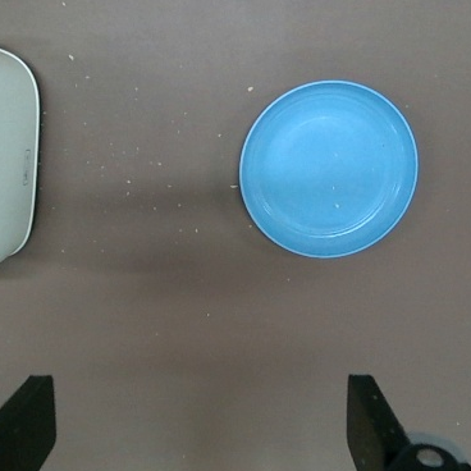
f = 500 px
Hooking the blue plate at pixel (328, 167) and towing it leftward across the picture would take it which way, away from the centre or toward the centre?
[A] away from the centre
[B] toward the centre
B
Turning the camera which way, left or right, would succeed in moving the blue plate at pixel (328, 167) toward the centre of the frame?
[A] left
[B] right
B
